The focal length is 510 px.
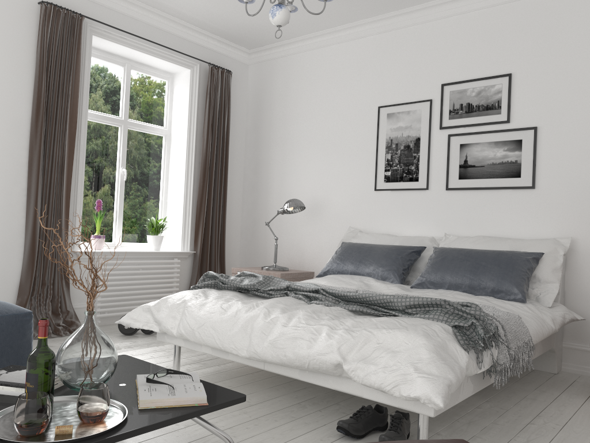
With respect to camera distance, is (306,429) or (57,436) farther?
(306,429)

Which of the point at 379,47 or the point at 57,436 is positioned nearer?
the point at 57,436

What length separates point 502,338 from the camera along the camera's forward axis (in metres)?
2.43

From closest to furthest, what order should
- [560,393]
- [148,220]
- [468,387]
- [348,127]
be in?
[468,387]
[560,393]
[348,127]
[148,220]

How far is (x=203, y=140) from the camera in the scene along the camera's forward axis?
5.44 m

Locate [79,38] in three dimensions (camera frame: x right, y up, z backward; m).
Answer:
(-1.84, 1.57, -4.37)

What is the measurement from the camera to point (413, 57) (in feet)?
15.4

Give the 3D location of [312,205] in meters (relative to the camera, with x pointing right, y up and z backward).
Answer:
(0.18, 0.17, -5.37)

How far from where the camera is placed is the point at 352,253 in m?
4.33

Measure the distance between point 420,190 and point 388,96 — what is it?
0.97 meters

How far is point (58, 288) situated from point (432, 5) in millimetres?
4045

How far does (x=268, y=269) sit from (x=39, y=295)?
198 cm

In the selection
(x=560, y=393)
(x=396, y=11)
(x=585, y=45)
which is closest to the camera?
(x=560, y=393)

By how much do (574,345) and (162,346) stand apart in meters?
3.08

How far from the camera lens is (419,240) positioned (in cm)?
436

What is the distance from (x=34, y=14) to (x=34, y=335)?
8.45 ft

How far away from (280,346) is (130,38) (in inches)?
144

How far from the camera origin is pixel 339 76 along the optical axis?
17.2 ft

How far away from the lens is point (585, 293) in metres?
3.74

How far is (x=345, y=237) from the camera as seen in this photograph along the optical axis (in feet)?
15.8

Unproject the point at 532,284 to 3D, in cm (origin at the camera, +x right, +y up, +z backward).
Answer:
(166, -44, -358)

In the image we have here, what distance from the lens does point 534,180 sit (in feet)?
13.1
